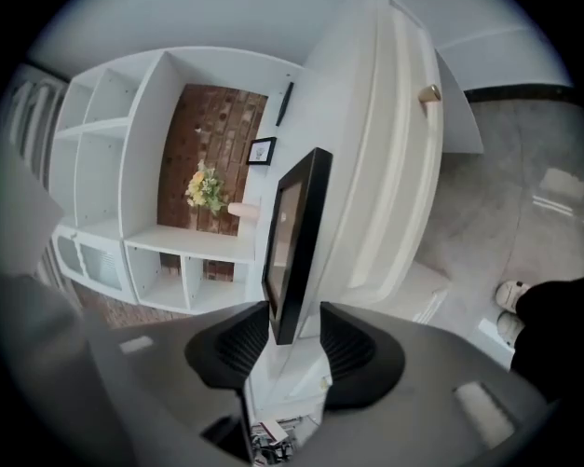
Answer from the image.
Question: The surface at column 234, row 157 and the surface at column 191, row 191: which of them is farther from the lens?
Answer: The surface at column 234, row 157.

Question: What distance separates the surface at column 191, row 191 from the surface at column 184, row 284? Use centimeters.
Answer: Approximately 34.2 centimetres.

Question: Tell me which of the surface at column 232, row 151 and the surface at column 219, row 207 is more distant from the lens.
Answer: The surface at column 232, row 151.

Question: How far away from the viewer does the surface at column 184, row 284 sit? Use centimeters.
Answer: Approximately 42.0 centimetres.

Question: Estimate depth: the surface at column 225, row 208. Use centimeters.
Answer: Approximately 66.6 centimetres.

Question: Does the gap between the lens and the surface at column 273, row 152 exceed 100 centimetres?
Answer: No.

